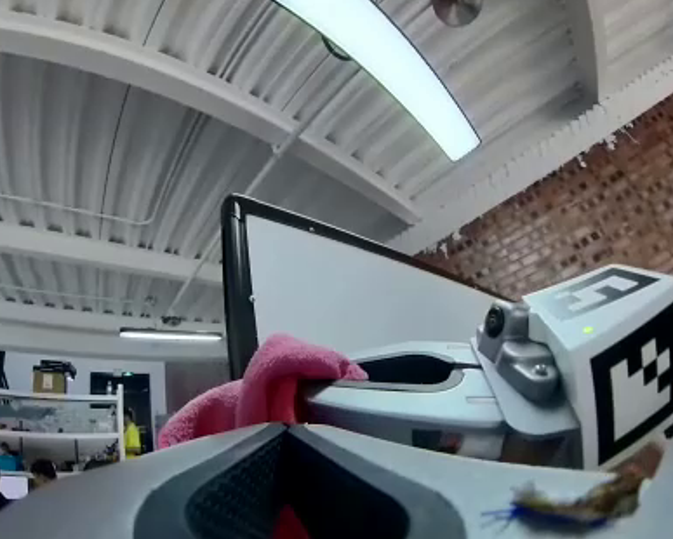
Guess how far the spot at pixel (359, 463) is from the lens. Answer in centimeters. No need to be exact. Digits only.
7
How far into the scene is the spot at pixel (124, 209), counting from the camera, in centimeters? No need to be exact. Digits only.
153
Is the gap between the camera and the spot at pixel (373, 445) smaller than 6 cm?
nope
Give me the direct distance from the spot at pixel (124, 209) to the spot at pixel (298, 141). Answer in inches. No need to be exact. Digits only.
52
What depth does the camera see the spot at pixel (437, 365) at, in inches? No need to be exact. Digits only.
6
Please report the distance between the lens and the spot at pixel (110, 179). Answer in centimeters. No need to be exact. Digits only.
131
